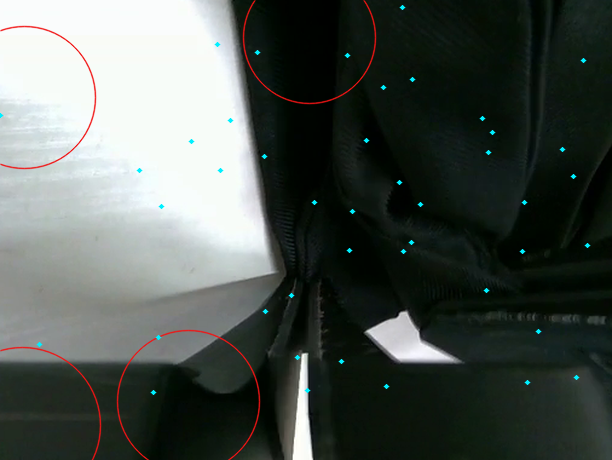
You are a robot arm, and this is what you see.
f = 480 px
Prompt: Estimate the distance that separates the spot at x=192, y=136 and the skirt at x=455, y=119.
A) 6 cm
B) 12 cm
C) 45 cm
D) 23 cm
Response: A)

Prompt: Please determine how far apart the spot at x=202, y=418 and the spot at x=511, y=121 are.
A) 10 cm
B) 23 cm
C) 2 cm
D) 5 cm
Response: A)

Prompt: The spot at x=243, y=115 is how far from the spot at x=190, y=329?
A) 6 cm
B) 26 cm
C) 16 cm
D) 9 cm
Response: A)

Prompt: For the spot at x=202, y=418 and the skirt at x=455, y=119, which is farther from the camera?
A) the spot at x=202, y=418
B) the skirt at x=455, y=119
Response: B)

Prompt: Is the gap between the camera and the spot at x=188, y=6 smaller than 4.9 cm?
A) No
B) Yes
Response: A)

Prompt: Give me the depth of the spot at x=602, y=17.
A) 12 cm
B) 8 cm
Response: A)

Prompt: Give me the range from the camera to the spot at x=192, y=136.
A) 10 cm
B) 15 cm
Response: A)

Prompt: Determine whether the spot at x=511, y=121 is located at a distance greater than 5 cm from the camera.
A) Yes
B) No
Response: A)

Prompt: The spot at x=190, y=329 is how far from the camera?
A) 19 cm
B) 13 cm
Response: B)

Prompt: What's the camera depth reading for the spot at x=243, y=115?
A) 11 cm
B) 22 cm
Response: A)

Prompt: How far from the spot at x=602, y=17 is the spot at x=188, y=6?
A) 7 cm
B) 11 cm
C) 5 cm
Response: B)

